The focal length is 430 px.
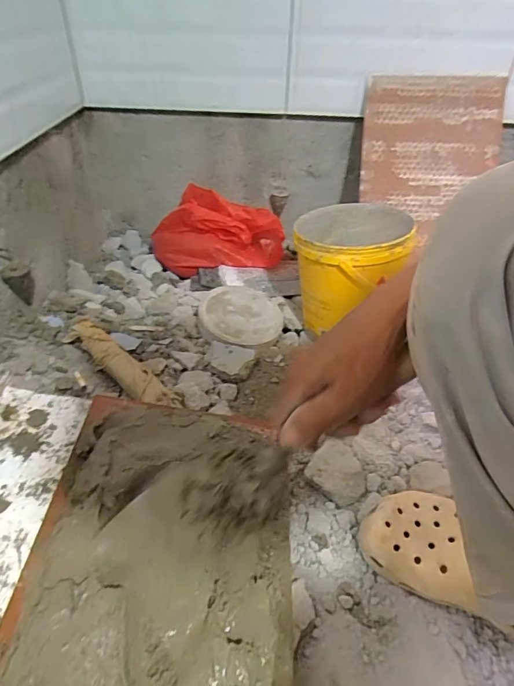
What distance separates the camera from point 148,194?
1.03 metres

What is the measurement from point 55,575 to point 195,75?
0.89 meters

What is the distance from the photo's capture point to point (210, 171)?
38.35 inches

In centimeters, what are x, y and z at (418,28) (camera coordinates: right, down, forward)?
(29.1, -56.6, 77.0)

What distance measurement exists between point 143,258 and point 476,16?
0.79m

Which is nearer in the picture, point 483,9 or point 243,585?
point 243,585

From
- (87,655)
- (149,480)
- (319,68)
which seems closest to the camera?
(87,655)

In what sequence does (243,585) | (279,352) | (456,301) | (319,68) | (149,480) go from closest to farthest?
(456,301) < (243,585) < (149,480) < (279,352) < (319,68)

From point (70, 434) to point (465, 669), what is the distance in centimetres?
48.4

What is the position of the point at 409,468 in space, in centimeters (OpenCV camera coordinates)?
(20.5, 16.8, 57.3)

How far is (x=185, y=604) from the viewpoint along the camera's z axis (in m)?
0.38

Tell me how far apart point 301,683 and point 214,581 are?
0.12 meters

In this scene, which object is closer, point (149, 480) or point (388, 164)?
point (149, 480)

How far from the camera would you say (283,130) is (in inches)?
35.50

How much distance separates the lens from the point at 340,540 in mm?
489

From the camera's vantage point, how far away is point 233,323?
75.0 centimetres

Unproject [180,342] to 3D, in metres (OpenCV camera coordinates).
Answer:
(-0.130, -0.001, 0.726)

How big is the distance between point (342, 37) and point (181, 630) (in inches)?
36.77

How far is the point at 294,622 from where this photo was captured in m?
0.42

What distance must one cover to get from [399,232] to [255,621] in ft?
2.15

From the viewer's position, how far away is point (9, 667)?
0.33 m

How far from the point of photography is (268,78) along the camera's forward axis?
0.86m

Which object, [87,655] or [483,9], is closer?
[87,655]
